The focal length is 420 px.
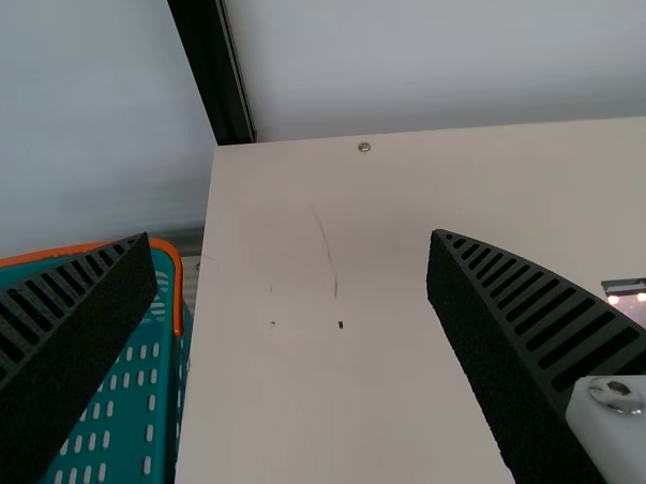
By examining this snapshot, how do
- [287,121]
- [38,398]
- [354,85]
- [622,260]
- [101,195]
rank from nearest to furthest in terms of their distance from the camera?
[38,398], [622,260], [354,85], [287,121], [101,195]

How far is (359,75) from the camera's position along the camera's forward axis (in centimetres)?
46.4

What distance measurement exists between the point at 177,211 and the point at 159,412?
1.185 feet

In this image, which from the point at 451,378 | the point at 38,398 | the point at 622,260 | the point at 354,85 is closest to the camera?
the point at 38,398

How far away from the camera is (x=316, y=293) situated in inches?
14.72

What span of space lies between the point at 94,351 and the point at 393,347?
0.279m

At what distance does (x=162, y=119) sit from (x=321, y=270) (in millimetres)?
280

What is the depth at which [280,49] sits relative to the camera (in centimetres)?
43.1

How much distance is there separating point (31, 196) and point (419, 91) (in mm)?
553

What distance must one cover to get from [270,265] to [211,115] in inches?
6.99

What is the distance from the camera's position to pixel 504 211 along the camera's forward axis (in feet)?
1.352

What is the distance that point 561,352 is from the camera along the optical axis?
3.04 inches

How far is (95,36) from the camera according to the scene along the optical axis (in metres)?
0.405

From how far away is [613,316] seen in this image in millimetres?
82

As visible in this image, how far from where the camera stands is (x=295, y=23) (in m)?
0.408

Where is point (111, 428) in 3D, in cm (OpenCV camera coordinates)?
(-27.1, 24.0, 53.1)

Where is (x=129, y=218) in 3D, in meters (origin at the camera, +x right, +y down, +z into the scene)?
(-0.304, -0.036, 0.647)

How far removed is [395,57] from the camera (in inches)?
17.66

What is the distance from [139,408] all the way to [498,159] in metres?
0.536

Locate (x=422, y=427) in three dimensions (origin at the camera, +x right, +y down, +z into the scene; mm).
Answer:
(74, 139, 313)

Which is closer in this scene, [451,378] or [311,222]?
[451,378]

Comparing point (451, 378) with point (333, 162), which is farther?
point (333, 162)

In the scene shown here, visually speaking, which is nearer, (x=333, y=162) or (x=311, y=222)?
(x=311, y=222)
